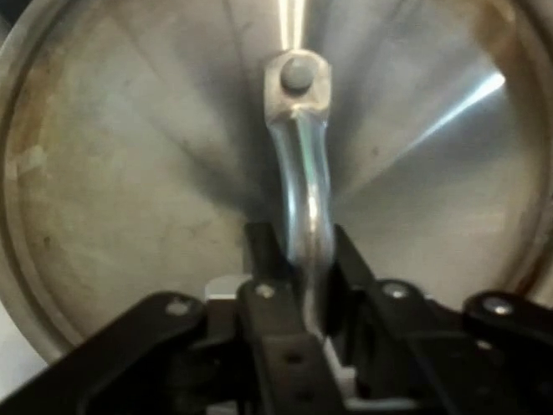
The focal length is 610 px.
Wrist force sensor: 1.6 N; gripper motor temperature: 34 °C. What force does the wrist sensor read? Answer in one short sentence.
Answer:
The wrist force sensor reads 1.6 N.
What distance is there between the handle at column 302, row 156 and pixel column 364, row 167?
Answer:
3.5 cm
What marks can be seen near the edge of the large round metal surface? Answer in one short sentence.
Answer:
There are brownish stains near its edge.
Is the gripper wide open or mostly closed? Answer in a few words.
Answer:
Mostly closed
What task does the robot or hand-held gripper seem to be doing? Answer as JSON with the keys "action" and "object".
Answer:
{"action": "grasping by the handle", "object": "round metal lid"}
